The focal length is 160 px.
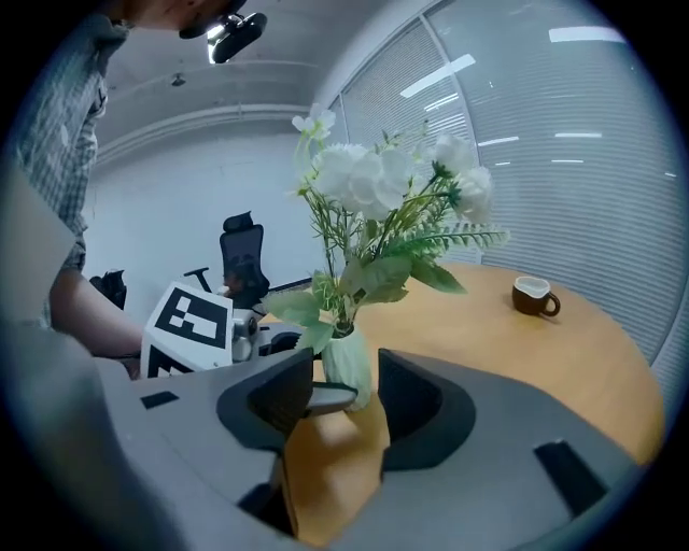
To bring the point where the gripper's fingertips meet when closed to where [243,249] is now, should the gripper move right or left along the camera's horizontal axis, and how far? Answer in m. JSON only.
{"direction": "left", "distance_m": 0.916}

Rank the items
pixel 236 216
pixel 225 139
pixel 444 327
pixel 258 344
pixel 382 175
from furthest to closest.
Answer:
pixel 225 139 → pixel 236 216 → pixel 444 327 → pixel 258 344 → pixel 382 175

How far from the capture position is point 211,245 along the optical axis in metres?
1.896

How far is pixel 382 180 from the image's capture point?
93 mm

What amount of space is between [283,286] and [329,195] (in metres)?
2.580

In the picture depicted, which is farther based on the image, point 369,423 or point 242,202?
point 242,202

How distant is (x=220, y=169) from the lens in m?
1.716

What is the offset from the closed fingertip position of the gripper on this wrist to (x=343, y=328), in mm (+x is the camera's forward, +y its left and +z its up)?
(43, -6, 0)

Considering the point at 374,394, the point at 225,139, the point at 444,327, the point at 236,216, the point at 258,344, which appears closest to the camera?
the point at 258,344

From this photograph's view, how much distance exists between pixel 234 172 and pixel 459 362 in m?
2.843

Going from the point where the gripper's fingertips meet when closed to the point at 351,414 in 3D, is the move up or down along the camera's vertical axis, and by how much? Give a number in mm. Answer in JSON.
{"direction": "down", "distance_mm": 127}

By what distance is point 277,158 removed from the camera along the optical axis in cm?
202.3

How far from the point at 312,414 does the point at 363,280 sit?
5.14 inches

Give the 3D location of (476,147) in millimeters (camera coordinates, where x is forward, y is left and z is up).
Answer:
(522, -614, 585)

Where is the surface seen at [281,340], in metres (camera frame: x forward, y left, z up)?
(0.172, 0.074, -0.078)

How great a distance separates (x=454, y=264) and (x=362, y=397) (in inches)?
28.91

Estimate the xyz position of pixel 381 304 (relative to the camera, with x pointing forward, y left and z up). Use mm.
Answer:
(433, -99, -86)

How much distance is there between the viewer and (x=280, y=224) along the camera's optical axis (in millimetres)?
2262

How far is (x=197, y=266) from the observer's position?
1848mm

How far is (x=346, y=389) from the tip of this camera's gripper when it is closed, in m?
0.068

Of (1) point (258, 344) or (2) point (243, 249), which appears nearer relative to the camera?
(1) point (258, 344)

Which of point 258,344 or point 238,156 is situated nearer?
point 258,344

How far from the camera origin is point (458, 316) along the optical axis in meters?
0.320

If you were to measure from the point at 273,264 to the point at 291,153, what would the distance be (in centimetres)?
173.4

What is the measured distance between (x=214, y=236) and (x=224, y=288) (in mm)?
1261

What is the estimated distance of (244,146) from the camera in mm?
1782

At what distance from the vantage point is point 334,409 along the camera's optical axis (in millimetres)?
125
